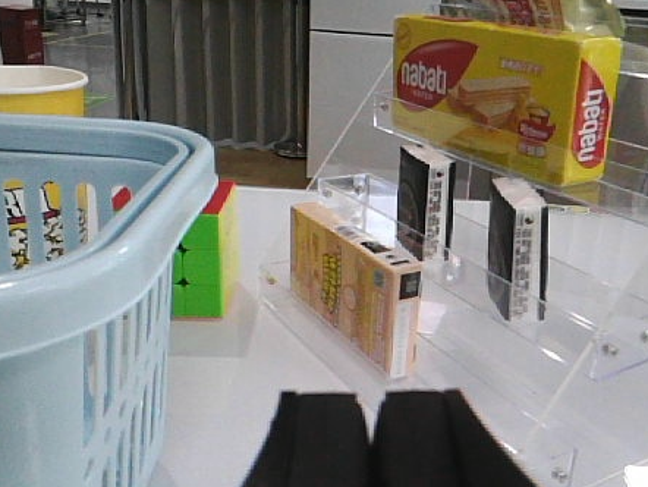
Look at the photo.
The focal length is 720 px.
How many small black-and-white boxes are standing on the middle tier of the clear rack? Two
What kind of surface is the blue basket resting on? It is resting on a white tabletop.
What's the distance from my viewpoint to the yellow Nabati box at pixel (507, 91)? Use a full sentence. The yellow Nabati box at pixel (507, 91) appears at a camera distance of 0.476 meters.
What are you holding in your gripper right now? I'm not holding anything; the gripper is empty.
I'm trying to tell which is farther from the camera, the point at (214, 233) or the point at (604, 178). Use a full sentence. Between the point at (214, 233) and the point at (604, 178), the object deeper in the scene is the point at (214, 233).
From this vantage point, how far off is the point at (585, 204)? Use a full sentence. The point at (585, 204) is at a depth of 0.456 meters.
How far does the point at (147, 368) lie from the point of view of this shot? Use a full sentence. Seen from the camera, the point at (147, 368) lies at a depth of 0.345 meters.
